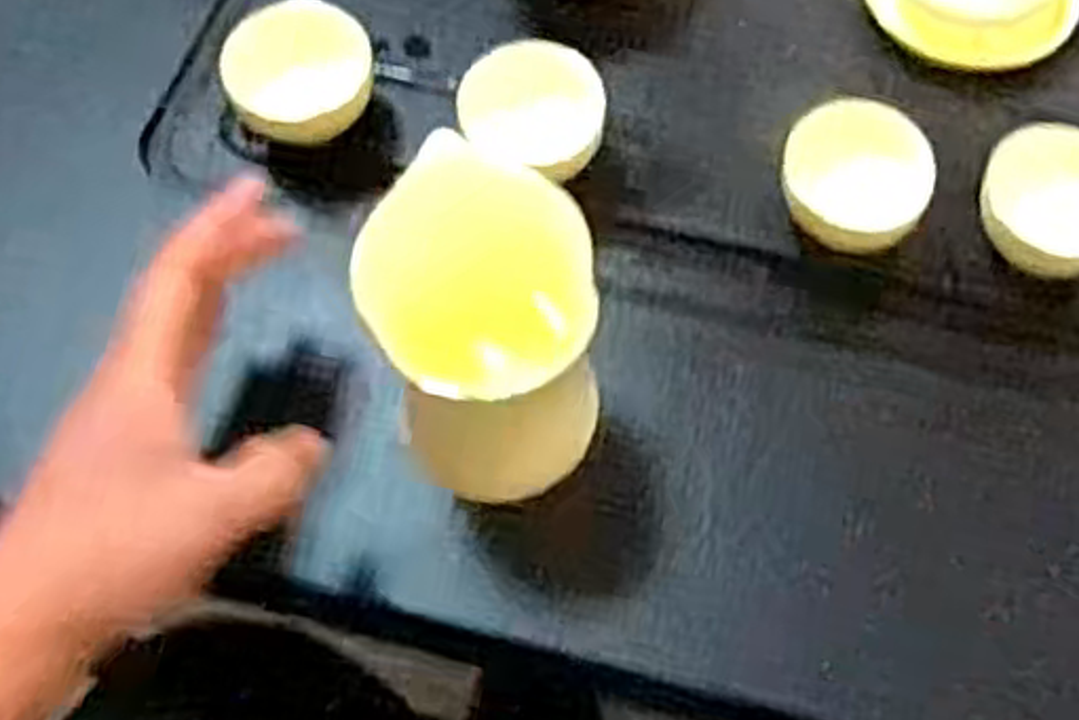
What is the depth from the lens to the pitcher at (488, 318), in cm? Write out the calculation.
Edge pixels: (422, 149), (559, 486)
Physical size parallel to the image plane ≈ 12.9 cm
Apparent size = √((559 − 422)² + (486 − 149)²) = 364 px
Focal length ≈ 1310 px
Depth = focal length × physical size ÷ apparent size = 1310 × 12.9 ÷ 364 = 46.4 cm
